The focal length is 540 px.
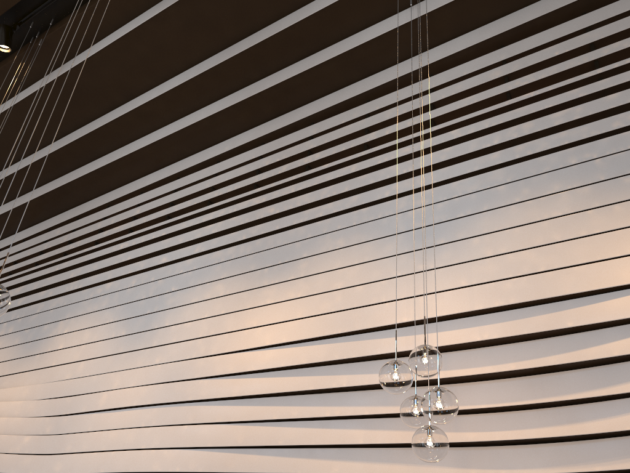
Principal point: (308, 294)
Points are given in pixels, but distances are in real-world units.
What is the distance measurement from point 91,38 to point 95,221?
2141 millimetres

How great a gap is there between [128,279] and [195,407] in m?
1.85

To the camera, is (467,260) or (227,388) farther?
(227,388)

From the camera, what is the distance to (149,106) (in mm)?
5684

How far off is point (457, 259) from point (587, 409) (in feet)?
3.85

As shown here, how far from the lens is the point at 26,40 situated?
567cm

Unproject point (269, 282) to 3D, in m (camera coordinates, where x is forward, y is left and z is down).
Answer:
(4.39, 0.31, -0.10)

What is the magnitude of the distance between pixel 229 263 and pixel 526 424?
2.73 meters

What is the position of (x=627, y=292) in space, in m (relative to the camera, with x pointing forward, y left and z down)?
(2.94, -1.73, -0.01)

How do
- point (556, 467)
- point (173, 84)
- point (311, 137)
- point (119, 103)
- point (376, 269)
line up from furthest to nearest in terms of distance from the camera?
point (119, 103) → point (173, 84) → point (311, 137) → point (376, 269) → point (556, 467)

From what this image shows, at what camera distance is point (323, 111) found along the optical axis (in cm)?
508

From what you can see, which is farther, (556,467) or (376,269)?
(376,269)

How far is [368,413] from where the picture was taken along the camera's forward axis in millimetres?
3605

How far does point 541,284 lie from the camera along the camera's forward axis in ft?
10.4

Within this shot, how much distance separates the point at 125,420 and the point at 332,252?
2253mm

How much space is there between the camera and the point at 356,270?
156 inches

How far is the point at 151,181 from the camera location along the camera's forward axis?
6.26 m

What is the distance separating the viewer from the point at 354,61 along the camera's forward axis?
4.78 meters

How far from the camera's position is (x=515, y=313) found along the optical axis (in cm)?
324

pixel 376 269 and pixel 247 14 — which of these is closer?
pixel 376 269

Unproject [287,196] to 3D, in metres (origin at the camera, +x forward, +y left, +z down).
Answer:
(4.81, 0.19, -0.88)

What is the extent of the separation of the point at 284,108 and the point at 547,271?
317 cm

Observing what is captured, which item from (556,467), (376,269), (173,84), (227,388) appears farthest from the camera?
(173,84)
